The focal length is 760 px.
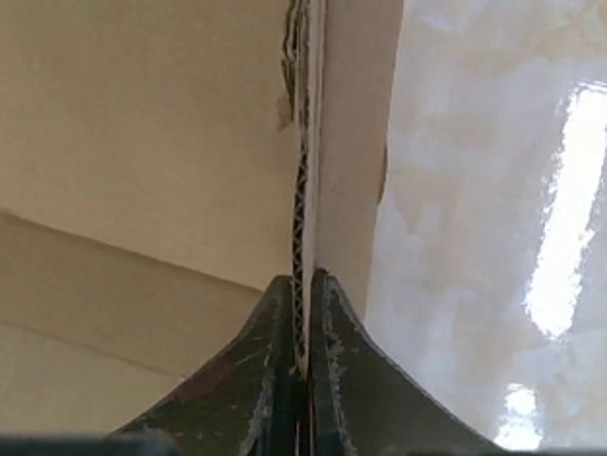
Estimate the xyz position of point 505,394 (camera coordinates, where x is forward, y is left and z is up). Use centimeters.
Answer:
(23.9, -6.3, -5.2)

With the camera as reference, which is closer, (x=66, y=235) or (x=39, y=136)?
(x=39, y=136)

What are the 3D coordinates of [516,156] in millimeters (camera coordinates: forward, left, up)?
(224, -64, 22)

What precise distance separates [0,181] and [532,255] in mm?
162

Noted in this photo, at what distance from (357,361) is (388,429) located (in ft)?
0.07

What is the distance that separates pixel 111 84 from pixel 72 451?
0.550 feet

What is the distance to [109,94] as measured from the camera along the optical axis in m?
0.19

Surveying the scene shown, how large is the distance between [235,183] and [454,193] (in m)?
0.07

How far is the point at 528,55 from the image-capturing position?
0.22m

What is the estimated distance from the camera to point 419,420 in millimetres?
82

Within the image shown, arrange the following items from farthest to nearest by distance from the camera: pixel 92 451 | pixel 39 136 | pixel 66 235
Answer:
pixel 66 235 → pixel 39 136 → pixel 92 451

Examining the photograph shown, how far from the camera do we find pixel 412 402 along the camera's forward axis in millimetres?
87

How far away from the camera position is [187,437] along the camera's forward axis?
76mm

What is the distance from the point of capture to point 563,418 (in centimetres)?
23.9

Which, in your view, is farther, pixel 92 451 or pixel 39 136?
pixel 39 136

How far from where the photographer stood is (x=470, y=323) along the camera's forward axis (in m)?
0.24

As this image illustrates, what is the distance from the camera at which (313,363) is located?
10.2 centimetres

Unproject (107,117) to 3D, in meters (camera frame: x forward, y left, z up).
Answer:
(0.199, 0.051, 0.029)

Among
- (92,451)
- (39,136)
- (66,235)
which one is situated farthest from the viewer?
(66,235)

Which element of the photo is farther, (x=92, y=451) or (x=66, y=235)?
(x=66, y=235)

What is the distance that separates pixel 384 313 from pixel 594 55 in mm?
99

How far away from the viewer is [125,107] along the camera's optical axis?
0.639 ft

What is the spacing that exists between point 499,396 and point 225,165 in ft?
0.38
